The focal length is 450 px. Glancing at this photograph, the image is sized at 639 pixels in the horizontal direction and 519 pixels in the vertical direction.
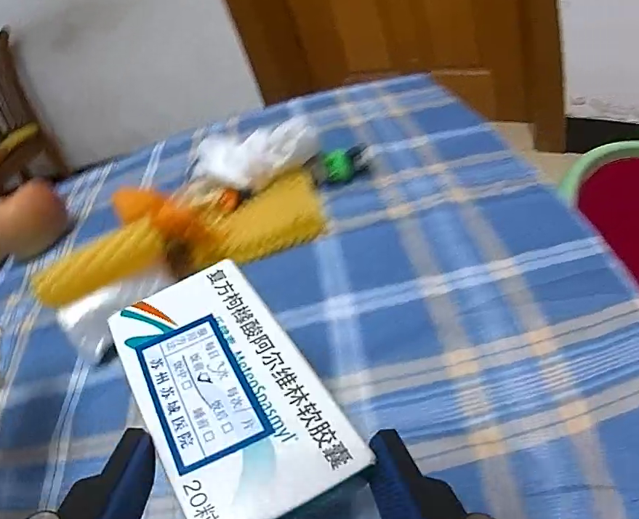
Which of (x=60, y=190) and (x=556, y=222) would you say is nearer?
(x=556, y=222)

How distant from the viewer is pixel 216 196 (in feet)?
0.955

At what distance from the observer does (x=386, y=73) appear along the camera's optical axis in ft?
4.938

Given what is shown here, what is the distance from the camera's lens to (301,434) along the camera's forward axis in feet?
0.348

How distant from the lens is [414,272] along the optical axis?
8.73 inches

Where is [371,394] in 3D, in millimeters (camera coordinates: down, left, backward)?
(54, -22, -174)

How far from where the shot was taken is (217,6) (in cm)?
124.6

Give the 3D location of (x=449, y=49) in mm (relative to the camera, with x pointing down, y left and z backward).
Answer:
(-726, -458, -1367)

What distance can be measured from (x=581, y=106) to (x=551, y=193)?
1.199 m

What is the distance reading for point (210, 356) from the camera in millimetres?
125

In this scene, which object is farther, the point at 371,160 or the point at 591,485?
the point at 371,160

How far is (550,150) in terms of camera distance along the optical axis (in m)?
1.271

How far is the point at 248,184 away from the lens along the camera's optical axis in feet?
0.961

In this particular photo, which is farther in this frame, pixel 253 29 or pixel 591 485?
pixel 253 29

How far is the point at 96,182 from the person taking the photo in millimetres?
435

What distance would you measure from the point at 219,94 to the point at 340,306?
1.451 meters

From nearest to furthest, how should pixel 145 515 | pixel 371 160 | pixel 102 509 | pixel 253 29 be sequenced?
pixel 102 509, pixel 145 515, pixel 371 160, pixel 253 29

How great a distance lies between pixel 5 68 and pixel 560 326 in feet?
6.540

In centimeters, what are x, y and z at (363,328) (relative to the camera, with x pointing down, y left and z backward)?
(3.1, -2.0, -20.1)

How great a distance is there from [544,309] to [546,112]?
126.8cm

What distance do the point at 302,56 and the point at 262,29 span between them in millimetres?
259

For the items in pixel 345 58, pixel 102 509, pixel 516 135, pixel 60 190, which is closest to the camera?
pixel 102 509

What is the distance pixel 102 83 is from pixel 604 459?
1.865 m
